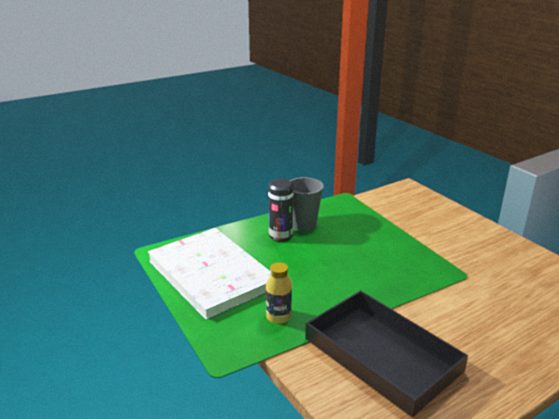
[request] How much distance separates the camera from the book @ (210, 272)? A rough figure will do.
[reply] 112 centimetres
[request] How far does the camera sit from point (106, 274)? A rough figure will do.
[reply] 270 centimetres
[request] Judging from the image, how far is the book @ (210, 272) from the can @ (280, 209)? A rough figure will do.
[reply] 21 centimetres
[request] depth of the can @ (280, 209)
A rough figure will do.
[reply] 122 centimetres
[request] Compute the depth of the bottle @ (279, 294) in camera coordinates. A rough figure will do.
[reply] 99 centimetres
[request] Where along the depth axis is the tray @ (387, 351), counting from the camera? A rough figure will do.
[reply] 95 centimetres
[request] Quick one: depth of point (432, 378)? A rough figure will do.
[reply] 89 centimetres
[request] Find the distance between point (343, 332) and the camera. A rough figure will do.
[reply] 99 centimetres
